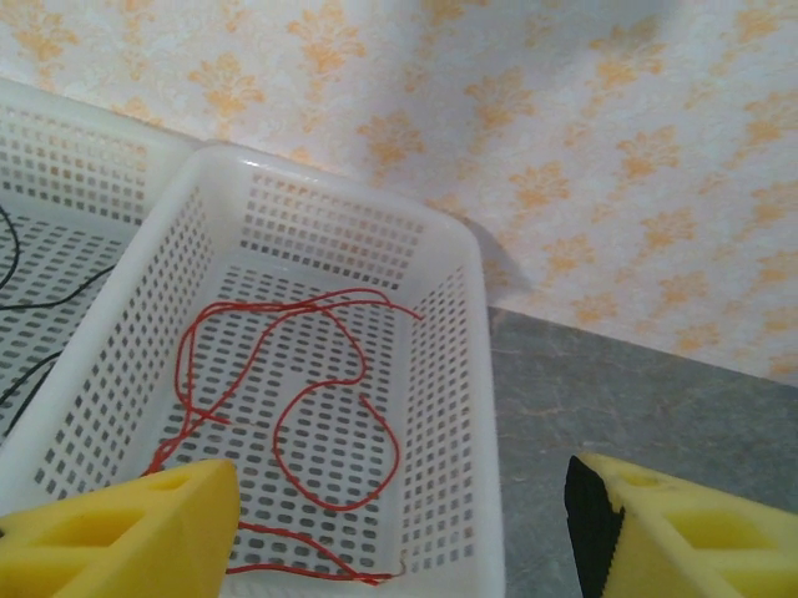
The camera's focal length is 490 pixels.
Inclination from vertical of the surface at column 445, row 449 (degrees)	14
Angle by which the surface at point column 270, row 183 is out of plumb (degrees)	13
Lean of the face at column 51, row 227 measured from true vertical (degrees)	89
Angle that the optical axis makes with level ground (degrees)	46
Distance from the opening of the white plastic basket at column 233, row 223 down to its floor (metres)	0.101
